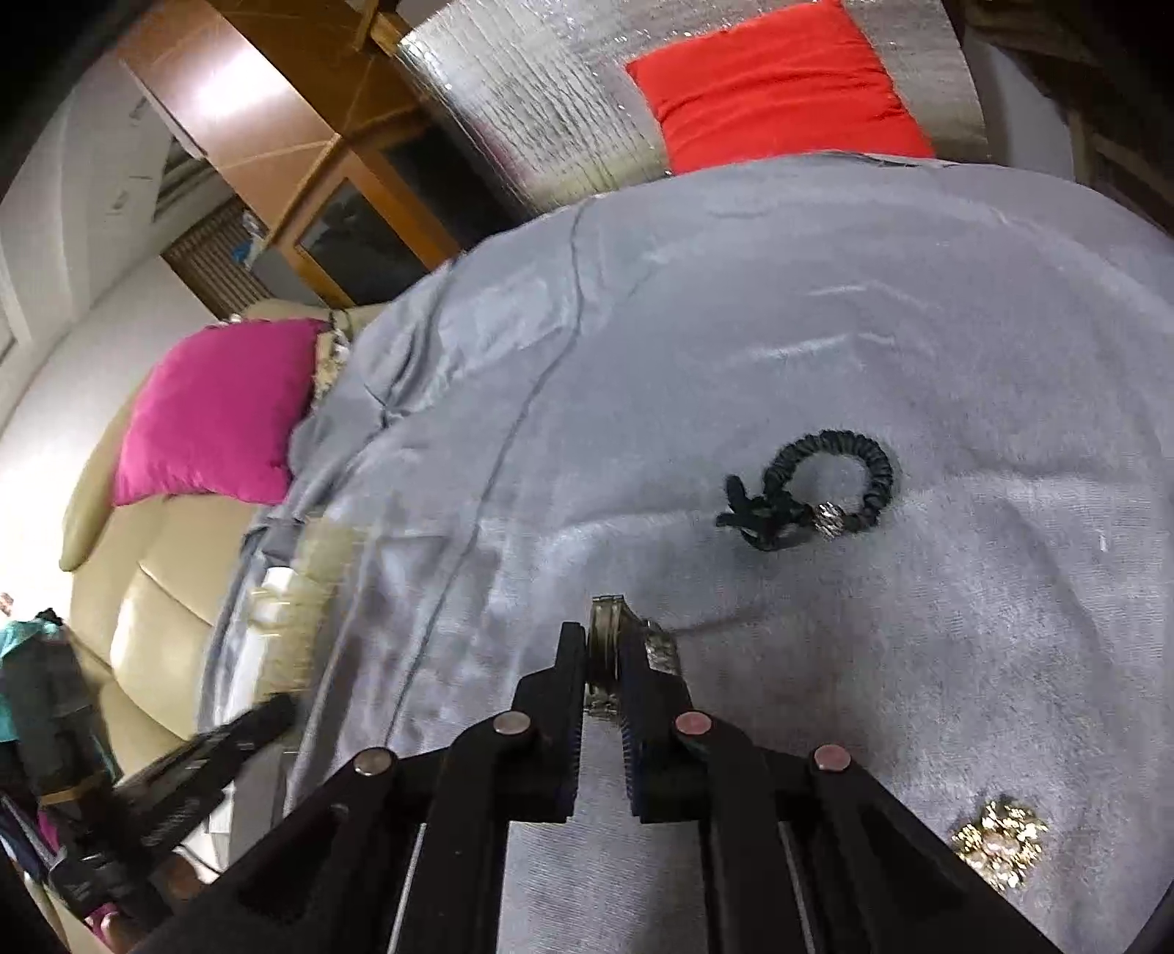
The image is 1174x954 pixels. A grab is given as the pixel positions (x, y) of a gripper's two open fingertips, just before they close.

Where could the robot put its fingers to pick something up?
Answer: [[718, 500], [908, 462]]

